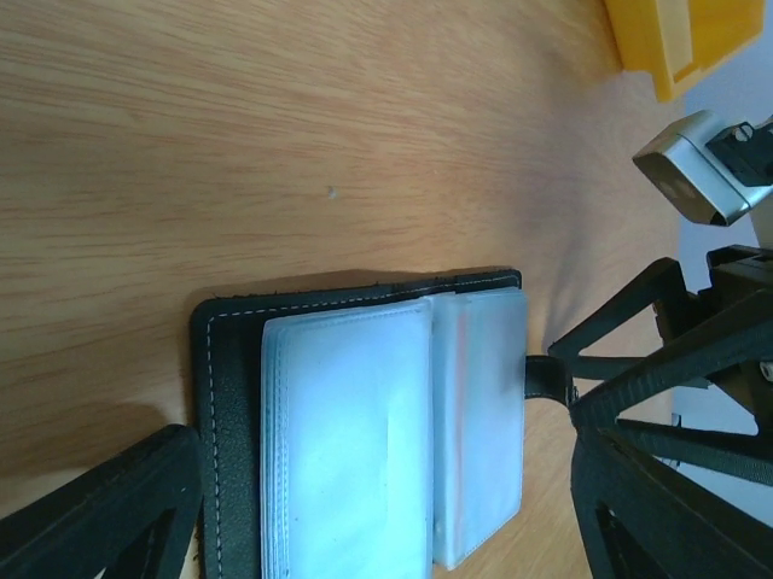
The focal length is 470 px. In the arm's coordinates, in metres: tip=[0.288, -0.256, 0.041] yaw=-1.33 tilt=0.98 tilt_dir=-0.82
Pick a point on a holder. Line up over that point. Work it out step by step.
Holder: pixel (362, 538)
Where the gripper would land: (301, 426)
Gap right in the picture: about 0.021 m
Gap up in the picture: about -0.036 m
Picture right, in the arm's axes = (cos(yaw), sin(yaw)) = (cos(-1.33), sin(-1.33)) = (0.238, -0.971)
Picture up, in the arm's axes = (-sin(yaw), cos(yaw)) = (0.971, 0.238)
Move = gap right * picture right + gap up * picture up = 0.021 * (0.238, -0.971) + (-0.036) * (0.971, 0.238) = (-0.030, -0.029) m
New position = tip + move = (0.288, -0.256) + (-0.030, -0.029) = (0.258, -0.285) m
Distance to move = sqrt((-0.030)^2 + (-0.029)^2) = 0.042 m
Lined up before moving (within 0.02 m)? 0.042 >= 0.02, so no
